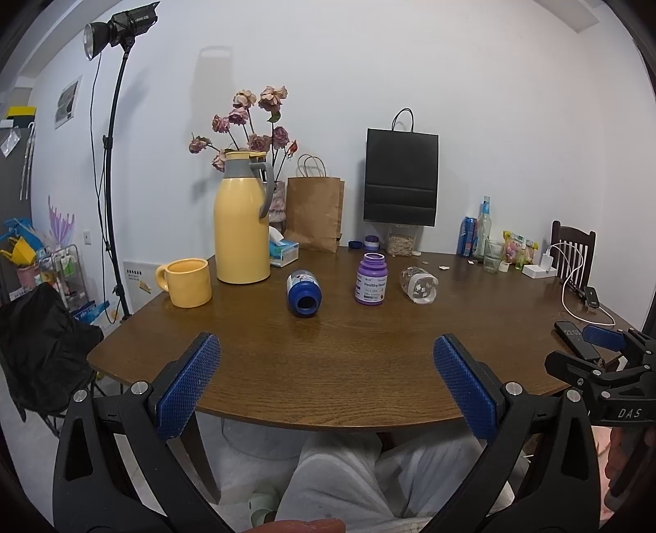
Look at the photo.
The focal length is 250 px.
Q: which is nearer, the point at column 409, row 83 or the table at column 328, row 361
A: the table at column 328, row 361
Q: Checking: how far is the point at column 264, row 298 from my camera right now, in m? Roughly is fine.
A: 0.52 metres
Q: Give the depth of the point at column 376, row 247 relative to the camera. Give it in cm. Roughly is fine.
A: 94 centimetres
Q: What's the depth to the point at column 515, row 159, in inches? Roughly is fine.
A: 33 inches
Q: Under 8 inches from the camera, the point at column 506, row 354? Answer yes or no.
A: no
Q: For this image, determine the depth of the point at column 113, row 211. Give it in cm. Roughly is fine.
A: 98 centimetres
